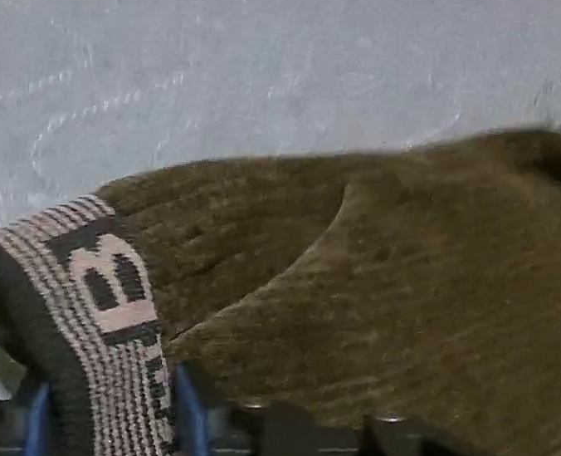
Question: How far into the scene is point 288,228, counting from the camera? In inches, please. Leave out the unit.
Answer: 9

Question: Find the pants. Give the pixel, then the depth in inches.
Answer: 508,333, 9 in

